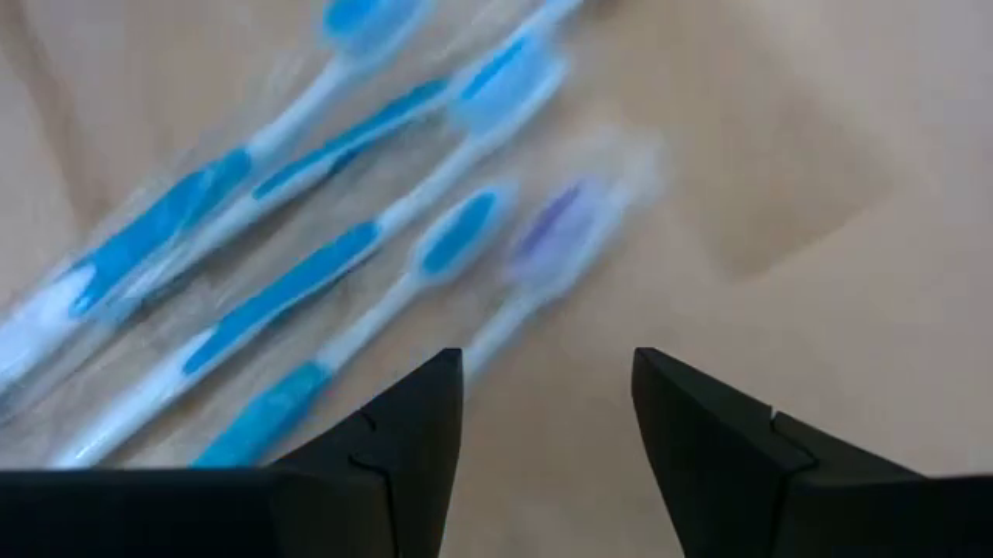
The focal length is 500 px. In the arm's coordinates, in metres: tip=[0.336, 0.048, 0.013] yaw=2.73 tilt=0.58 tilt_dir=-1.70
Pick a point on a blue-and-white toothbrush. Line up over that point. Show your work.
Blue-and-white toothbrush: pixel (370, 25)
Going straight down, the gripper lands at: (553, 368)
Offset right in the picture ≈ -0.053 m
Offset up in the picture ≈ 0.104 m
Picture right, in the arm's axes = (cos(yaw), sin(yaw)) = (cos(2.73), sin(2.73)) = (-0.916, 0.400)
Picture up, in the arm's axes = (-sin(yaw), cos(yaw)) = (-0.400, -0.916)
Move = offset right × picture right + offset up × picture up = -0.053 × (-0.916, 0.400) + 0.104 × (-0.400, -0.916) = (0.007, -0.116) m
Goal = tip + move = (0.336, 0.048) + (0.007, -0.116) = (0.343, -0.068) m
Distance to move = √(0.007² + (-0.116)²) = 0.116 m
Lined up before moving (within 0.02 m)? 0.116 ≥ 0.02, so no
